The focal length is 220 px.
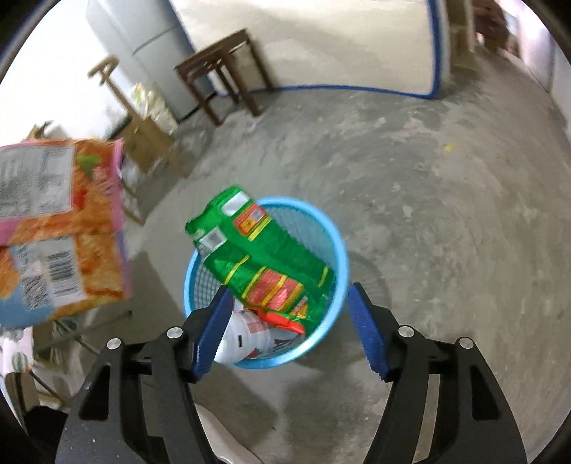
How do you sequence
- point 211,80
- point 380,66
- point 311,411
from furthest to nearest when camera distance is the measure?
1. point 211,80
2. point 380,66
3. point 311,411

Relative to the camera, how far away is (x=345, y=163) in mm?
608

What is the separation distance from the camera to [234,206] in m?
0.274

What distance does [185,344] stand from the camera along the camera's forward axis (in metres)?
0.068

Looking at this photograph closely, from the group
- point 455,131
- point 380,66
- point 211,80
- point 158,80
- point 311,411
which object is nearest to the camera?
point 311,411

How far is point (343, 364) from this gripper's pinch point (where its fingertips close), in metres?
0.329

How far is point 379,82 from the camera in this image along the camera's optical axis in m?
0.724

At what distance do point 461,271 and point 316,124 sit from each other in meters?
0.689

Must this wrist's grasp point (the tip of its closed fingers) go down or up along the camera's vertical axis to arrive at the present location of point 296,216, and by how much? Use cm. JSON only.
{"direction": "up", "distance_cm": 6.4}

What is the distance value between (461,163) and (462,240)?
0.264 meters

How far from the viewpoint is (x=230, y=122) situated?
1.016 m

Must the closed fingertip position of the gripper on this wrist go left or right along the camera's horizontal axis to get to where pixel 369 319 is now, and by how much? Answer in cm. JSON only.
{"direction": "right", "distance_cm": 3.2}

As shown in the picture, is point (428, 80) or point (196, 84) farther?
point (196, 84)

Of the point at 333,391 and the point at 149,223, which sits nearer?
the point at 333,391

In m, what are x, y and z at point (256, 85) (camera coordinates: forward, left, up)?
(1.065, 0.211, 0.880)

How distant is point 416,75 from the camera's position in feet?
1.967

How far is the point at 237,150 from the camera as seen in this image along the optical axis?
32.66 inches

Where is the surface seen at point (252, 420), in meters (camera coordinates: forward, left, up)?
(0.342, 0.085, -0.402)

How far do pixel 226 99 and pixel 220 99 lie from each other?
0.105 metres

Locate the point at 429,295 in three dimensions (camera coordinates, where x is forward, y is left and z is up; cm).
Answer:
(36.6, -27.6, -12.2)

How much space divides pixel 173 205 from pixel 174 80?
3.541 feet

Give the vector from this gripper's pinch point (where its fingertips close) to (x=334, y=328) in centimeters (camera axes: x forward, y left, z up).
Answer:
(27.3, -8.4, -14.9)

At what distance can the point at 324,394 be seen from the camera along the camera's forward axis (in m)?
0.340

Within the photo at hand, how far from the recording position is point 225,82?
3.326 feet

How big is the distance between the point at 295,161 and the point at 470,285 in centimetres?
60.4

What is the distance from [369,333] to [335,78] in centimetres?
108.2
